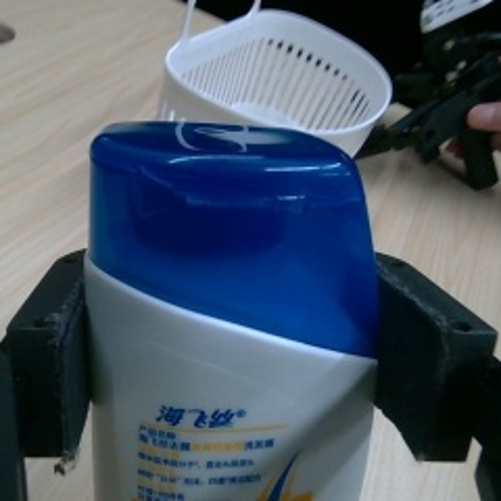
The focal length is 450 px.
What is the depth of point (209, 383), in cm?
7.3
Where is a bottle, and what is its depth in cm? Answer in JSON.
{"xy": [232, 287], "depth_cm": 7.2}
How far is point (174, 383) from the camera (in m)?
0.074
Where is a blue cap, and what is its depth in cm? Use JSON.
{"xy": [228, 220], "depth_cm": 6.9}
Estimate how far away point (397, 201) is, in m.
0.381
